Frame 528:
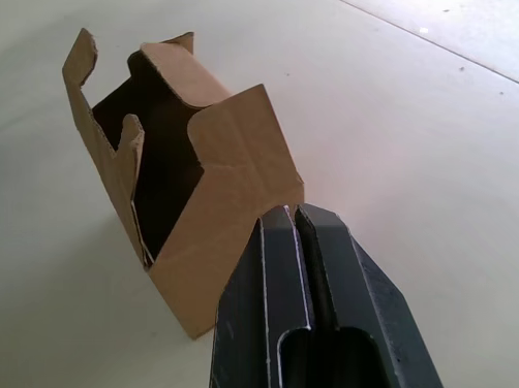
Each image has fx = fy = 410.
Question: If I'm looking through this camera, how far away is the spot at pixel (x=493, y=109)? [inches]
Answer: About 9.3 in.

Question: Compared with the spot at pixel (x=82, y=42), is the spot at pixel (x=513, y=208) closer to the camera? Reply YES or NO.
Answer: NO.

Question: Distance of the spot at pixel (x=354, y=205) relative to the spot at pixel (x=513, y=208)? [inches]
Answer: It comes to 3.0 in.

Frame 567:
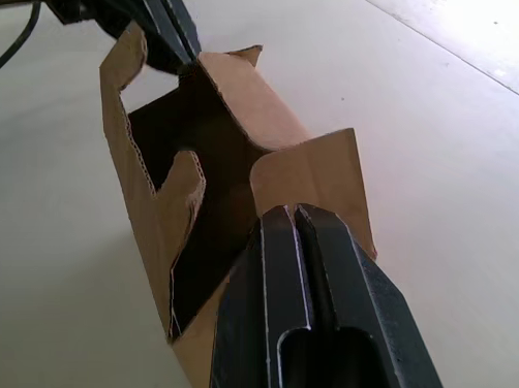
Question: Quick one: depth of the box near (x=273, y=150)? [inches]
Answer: It's about 4.2 in away.

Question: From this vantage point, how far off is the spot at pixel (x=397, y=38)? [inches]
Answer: Roughly 12.2 in.

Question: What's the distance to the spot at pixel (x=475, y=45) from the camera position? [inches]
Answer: The camera is 11.6 in from the spot at pixel (x=475, y=45).

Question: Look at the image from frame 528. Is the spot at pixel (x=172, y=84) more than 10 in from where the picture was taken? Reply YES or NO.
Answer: NO.

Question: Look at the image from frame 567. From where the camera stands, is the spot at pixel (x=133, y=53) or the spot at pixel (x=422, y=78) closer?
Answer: The spot at pixel (x=133, y=53) is closer to the camera.

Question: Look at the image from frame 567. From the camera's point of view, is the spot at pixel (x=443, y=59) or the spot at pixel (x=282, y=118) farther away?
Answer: Probably the spot at pixel (x=443, y=59).

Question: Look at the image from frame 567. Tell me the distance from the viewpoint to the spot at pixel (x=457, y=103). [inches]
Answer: I'd say 10.0 in.

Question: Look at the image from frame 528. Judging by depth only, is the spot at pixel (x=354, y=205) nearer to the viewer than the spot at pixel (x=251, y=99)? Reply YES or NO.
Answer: NO.

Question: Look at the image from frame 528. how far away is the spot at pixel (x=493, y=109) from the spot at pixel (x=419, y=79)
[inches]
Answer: Around 2.0 in.

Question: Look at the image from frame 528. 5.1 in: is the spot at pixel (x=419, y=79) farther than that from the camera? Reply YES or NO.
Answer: YES.

